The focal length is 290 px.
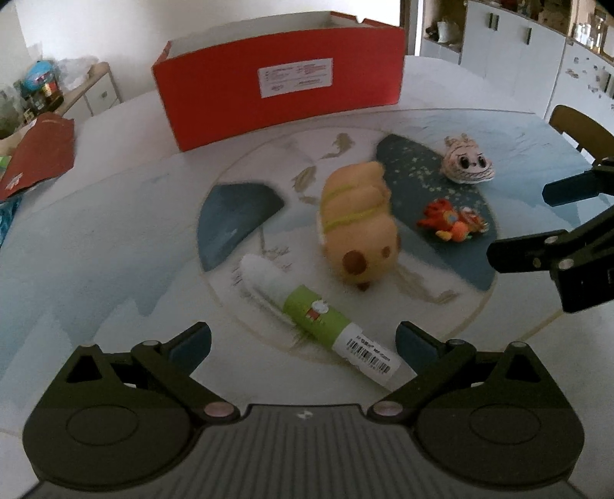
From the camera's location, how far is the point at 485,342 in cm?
14.6

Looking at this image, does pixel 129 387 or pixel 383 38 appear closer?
pixel 129 387

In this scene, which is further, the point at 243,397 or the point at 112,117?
the point at 112,117

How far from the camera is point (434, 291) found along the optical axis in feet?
0.56

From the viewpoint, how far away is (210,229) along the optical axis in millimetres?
219

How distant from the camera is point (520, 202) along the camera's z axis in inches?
8.41

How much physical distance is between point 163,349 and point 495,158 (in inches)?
13.44

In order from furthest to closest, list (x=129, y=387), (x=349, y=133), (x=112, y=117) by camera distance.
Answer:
(x=112, y=117) > (x=349, y=133) > (x=129, y=387)

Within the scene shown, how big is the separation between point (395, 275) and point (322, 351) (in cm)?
6.9

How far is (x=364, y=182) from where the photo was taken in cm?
16.6

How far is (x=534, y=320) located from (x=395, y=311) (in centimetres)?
10.6

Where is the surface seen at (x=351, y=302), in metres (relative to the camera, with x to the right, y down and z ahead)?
(0.030, 0.027, 0.173)

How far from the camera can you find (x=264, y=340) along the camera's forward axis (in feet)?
0.53

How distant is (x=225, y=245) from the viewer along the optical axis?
20.8 cm

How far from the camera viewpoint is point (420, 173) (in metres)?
0.24

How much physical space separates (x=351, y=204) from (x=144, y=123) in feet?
1.27

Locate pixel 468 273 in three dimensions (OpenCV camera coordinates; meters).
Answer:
(0.115, 0.011, 0.177)

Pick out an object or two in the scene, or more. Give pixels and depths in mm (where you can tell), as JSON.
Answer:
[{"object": "chair", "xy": [583, 129]}, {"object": "open red box", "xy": [280, 86], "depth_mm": 270}, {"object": "red-orange toy keychain", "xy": [453, 225], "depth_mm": 187}, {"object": "yellow plush dog", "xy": [357, 227], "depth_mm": 158}, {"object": "pale round monster-face plush", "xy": [466, 163], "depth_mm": 218}]
